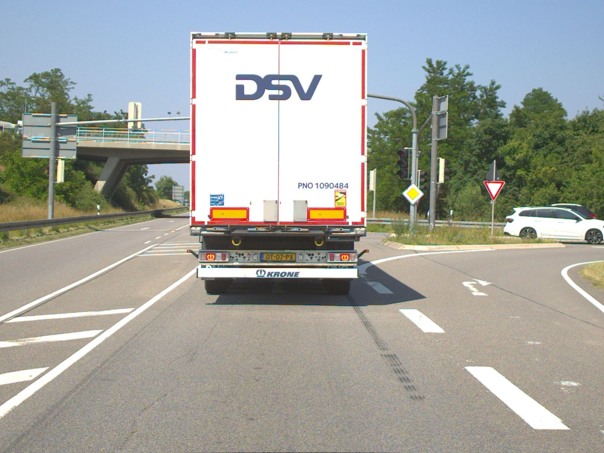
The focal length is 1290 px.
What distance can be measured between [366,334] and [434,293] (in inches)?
275

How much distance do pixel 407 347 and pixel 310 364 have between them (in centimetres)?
194

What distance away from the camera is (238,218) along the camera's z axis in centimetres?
1848

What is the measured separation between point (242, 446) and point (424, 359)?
4769 mm

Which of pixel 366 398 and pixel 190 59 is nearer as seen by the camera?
pixel 366 398

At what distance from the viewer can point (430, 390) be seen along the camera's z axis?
10690 millimetres

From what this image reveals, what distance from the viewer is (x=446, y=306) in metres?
19.3

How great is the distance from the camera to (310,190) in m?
18.5

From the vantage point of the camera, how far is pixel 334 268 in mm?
20975

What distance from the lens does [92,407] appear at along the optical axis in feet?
31.4

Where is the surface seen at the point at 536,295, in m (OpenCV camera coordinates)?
(4.02, 1.16, 22.19)

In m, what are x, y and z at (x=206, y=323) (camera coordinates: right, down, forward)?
(-1.19, 1.20, 16.13)

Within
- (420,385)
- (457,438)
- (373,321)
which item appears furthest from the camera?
(373,321)

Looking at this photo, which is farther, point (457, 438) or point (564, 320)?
point (564, 320)

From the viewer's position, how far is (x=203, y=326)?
1566 cm

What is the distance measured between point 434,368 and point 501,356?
1320mm

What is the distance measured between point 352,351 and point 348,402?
11.1 feet

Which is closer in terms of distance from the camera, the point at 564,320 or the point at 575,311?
the point at 564,320

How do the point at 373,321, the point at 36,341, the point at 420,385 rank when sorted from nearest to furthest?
the point at 420,385 < the point at 36,341 < the point at 373,321

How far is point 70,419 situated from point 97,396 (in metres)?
0.98

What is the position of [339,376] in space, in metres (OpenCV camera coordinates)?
(0.34, 1.32, 11.46)

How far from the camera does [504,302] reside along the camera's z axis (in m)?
20.2

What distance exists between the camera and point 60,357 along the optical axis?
12501 millimetres
